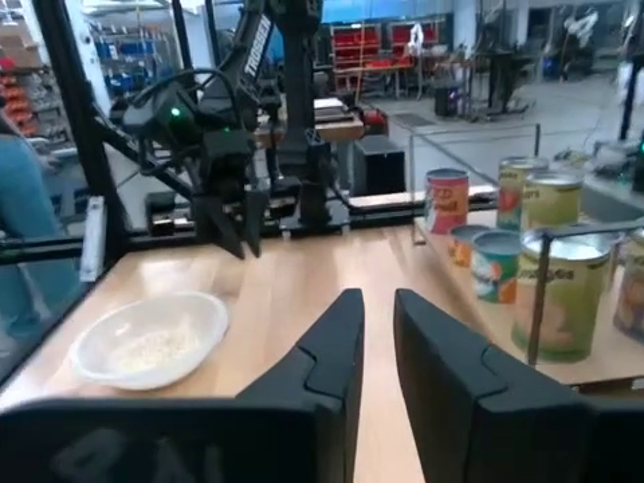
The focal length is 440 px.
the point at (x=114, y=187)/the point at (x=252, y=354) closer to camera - the point at (x=252, y=354)
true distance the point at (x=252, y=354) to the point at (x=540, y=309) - 306 mm
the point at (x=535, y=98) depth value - 4786 mm
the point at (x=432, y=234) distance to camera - 636 mm
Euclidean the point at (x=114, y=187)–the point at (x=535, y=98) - 5112 mm
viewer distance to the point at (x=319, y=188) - 781 mm
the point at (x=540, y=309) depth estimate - 312 mm
